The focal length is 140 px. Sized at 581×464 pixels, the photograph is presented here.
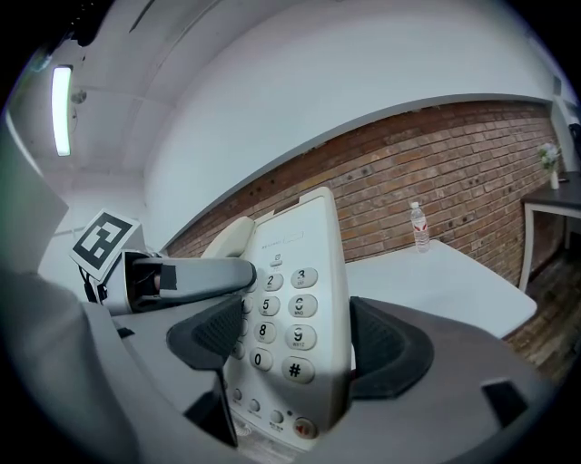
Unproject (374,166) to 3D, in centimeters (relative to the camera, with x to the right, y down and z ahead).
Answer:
(44.4, -34.6, 63.0)

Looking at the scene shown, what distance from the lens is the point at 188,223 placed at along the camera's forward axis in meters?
1.202

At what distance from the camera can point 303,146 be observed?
0.661 m

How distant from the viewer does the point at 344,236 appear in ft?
2.495

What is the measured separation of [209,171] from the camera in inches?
36.42

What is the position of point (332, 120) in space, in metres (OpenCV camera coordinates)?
(0.200, -0.534, 0.546)

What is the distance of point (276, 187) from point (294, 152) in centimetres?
26.3

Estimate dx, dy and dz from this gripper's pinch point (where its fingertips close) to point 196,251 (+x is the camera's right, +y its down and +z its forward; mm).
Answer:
(-1151, 202, 1363)

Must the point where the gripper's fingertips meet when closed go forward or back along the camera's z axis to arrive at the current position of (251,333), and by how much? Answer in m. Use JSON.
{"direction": "back", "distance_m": 0.028}

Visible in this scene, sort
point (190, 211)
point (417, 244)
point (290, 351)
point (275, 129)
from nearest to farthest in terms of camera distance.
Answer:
point (290, 351) < point (417, 244) < point (275, 129) < point (190, 211)

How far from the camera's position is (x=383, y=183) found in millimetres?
628

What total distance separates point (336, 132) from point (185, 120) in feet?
5.033

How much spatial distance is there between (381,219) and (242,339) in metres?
0.795

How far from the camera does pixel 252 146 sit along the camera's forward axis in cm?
73.8

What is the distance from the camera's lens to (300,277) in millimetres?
83

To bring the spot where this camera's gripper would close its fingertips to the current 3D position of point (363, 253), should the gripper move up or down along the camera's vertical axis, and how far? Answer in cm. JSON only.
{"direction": "down", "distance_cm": 7.7}

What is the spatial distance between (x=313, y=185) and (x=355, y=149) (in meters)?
0.316

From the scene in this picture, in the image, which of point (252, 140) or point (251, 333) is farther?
point (252, 140)

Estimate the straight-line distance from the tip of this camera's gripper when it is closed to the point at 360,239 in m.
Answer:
0.737

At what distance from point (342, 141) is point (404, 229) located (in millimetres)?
594

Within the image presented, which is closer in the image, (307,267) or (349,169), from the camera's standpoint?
(307,267)

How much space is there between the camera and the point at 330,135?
2.026 ft

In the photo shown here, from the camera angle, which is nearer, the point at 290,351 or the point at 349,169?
the point at 290,351

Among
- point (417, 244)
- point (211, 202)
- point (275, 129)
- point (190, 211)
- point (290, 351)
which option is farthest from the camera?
point (190, 211)

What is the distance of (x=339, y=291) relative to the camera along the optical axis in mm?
70

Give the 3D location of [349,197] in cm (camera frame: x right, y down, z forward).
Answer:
(31.9, -18.7, 71.6)

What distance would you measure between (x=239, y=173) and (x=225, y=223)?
51.7 cm
